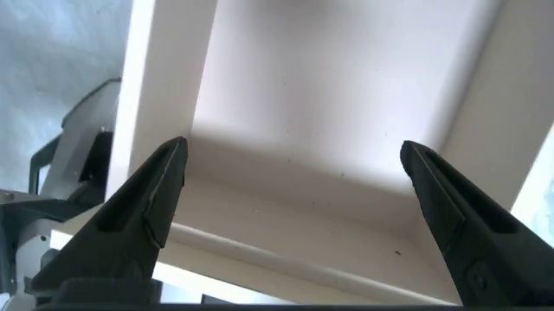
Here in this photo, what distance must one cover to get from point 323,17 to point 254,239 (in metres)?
0.28

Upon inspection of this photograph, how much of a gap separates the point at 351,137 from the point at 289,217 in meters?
0.13

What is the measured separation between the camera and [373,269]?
27.0 cm

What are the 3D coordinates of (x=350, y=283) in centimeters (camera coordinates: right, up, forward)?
(6.6, -11.4, 24.8)

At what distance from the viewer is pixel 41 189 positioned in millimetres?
599

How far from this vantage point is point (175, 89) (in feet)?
1.01

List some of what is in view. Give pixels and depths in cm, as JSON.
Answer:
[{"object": "drawer", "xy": [329, 103], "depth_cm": 36.5}]

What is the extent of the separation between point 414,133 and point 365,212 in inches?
4.81

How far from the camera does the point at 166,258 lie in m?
0.23

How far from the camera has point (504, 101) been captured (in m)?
0.27

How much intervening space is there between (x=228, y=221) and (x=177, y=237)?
0.05m

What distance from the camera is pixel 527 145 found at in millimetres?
234

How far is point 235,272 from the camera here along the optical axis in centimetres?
23.8

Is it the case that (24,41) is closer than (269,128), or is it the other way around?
(269,128)

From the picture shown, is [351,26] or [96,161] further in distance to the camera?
[96,161]

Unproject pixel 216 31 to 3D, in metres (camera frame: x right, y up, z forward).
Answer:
(-0.075, 0.158, 0.357)

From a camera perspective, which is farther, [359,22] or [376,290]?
[359,22]

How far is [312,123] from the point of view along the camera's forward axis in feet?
1.22
